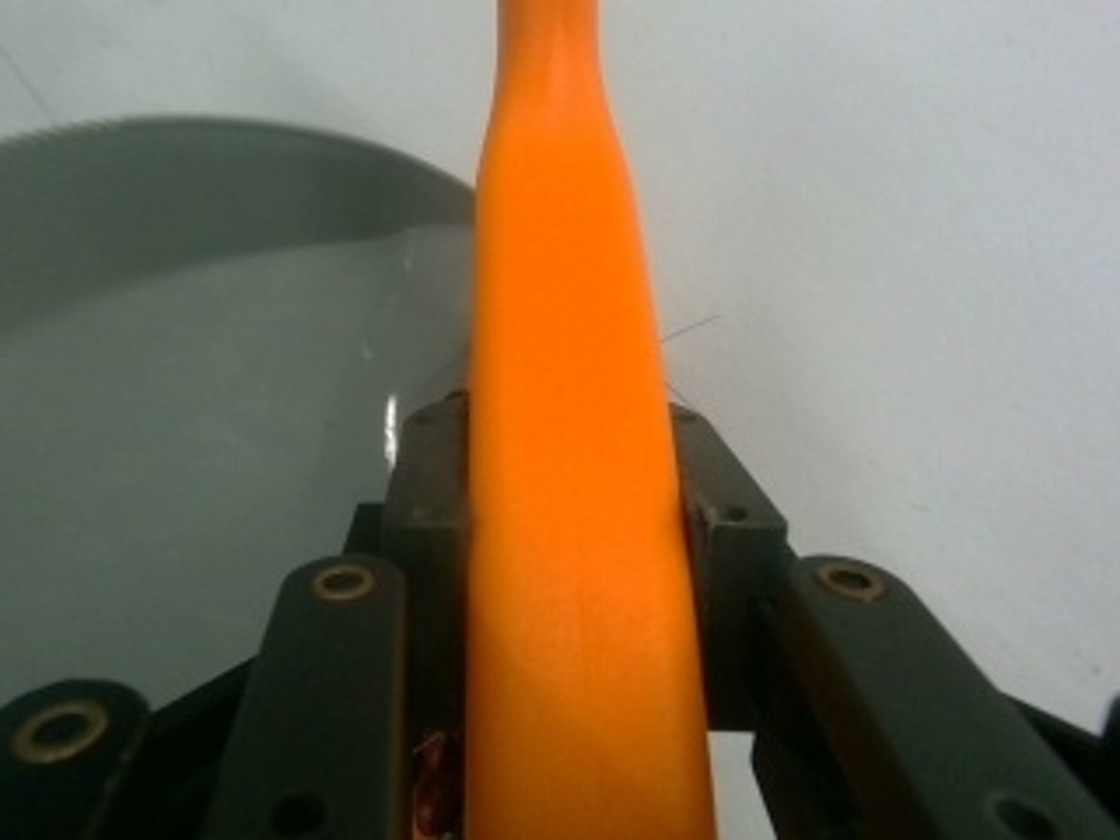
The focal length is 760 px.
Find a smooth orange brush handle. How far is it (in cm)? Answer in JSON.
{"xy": [589, 761], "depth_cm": 6.7}
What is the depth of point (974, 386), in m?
0.17
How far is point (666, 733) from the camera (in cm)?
6.8
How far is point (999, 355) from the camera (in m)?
0.17
